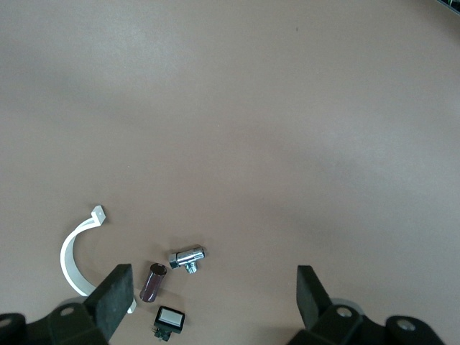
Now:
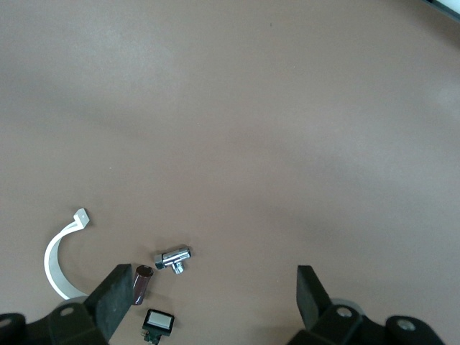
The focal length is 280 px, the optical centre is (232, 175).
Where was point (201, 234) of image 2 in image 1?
[216, 235]
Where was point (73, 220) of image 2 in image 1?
[90, 216]
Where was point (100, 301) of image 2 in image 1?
on the gripper
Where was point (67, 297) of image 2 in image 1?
[81, 292]
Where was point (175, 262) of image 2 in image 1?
[188, 262]
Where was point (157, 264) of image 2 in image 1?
[171, 263]
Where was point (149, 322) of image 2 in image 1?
[160, 319]
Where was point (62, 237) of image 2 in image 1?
[78, 233]
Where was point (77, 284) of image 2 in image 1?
[93, 280]
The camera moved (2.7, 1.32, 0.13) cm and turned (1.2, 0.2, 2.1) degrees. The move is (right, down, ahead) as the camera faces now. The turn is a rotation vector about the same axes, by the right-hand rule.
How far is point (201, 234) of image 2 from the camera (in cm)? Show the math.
In image 1: (216, 235)
Lens distortion: small
Without the rotation = (216, 235) rotated by (-1.2, -0.2, -2.1) degrees = (217, 242)
Disparity in x = 217 - 201 = 16 px
Pixels from centre = 217 - 232 = -15 px
Depth = (focal length · move right - pixels from centre · move ahead) / disparity = (280 · 2.7 - (-15) · 0.13) / 16 = (756 - (-1.95)) / 16 = 757.95 / 16 = 47.4 cm
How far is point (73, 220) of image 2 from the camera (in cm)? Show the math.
In image 1: (90, 216)
Lens distortion: small
Without the rotation = (90, 216) rotated by (-1.2, -0.2, -2.1) degrees = (90, 227)
Disparity in x = 90 - 73 = 17 px
Pixels from centre = 90 - 232 = -142 px
Depth = (focal length · move right - pixels from centre · move ahead) / disparity = (280 · 2.7 - (-142) · 0.13) / 17 = (756 - (-18.46)) / 17 = 774.46 / 17 = 45.6 cm
